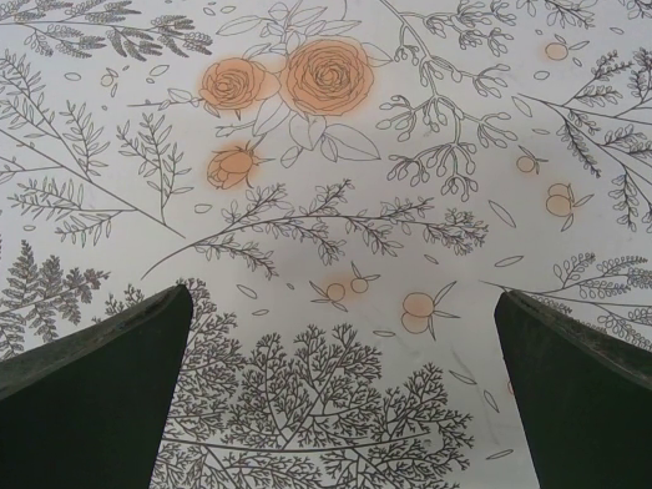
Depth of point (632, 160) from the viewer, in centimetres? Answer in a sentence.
The distance from the camera to point (632, 160) is 18.3 centimeters.
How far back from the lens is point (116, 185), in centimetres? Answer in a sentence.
Looking through the camera, point (116, 185) is about 20.3 centimeters away.
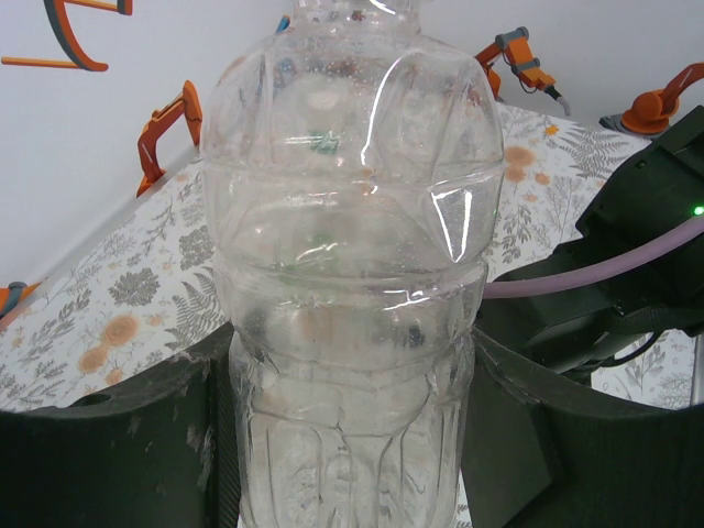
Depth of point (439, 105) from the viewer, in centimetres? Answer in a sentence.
The distance from the camera to point (439, 105) is 9.1 centimeters.
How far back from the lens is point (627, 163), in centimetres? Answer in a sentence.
Looking through the camera, point (627, 163) is about 22.2 centimeters away.
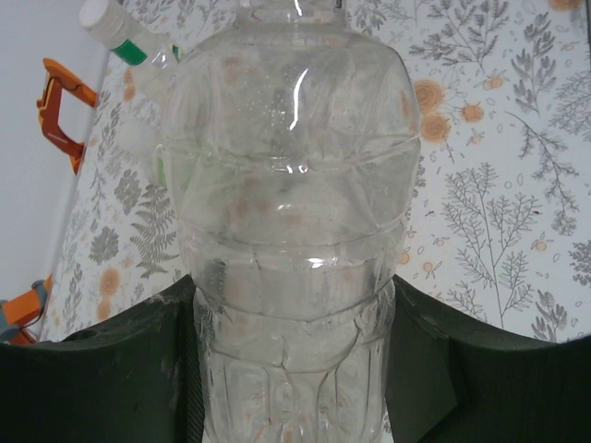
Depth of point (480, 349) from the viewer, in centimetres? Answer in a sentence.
The distance from the camera to point (480, 349) is 6.1 centimeters.
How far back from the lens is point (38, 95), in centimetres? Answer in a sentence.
Looking through the camera, point (38, 95) is about 59.7 centimeters away.
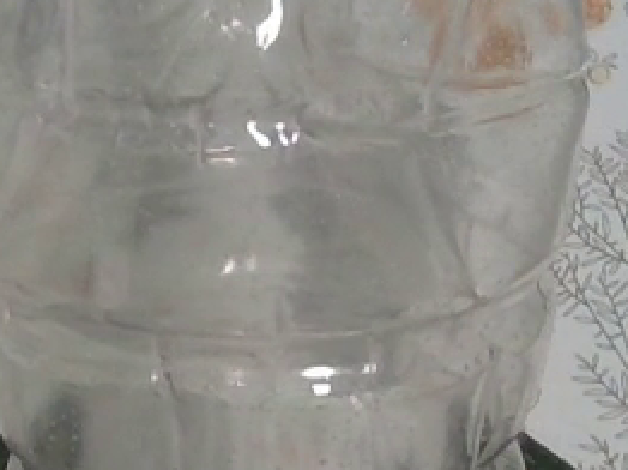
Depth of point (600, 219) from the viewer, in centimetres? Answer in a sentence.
The distance from the camera to point (600, 219) is 36.7 centimeters.
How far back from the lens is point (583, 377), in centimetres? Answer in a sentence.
Looking through the camera, point (583, 377) is about 35.3 centimeters away.
